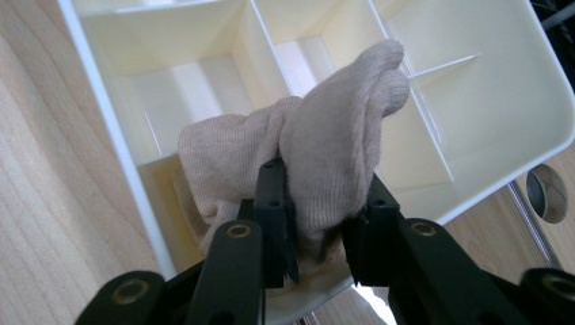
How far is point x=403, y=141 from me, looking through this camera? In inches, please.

Looks like 6.4in.

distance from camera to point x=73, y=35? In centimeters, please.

7.5cm.

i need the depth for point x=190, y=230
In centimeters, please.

Roughly 12.3cm.

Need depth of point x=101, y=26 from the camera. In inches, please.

Around 4.3in.

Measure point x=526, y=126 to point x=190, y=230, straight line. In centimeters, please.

They're about 18.0cm apart.

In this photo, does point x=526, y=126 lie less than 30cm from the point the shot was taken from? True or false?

True.

